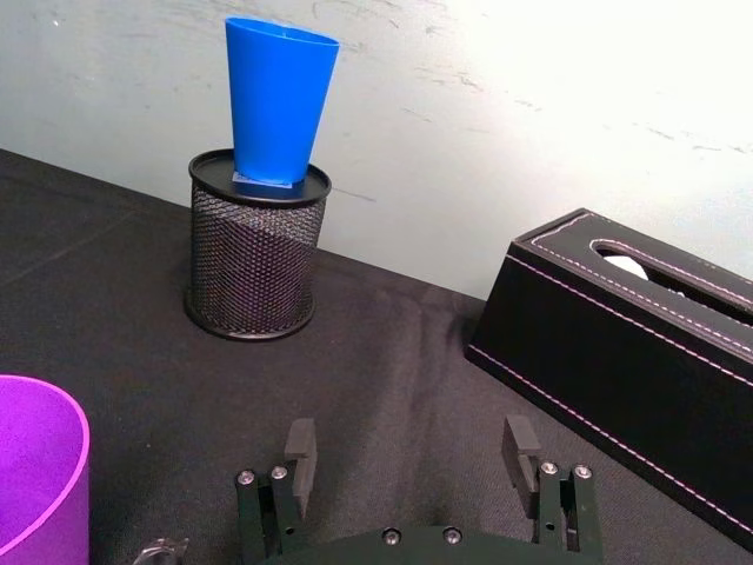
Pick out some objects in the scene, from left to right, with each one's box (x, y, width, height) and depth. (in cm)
1. black mesh pen holder: [185, 149, 146, 191], 26.3 cm
2. blue plastic cup: [226, 16, 113, 169], 24.2 cm
3. black leather tissue box: [466, 210, 287, 341], 24.9 cm

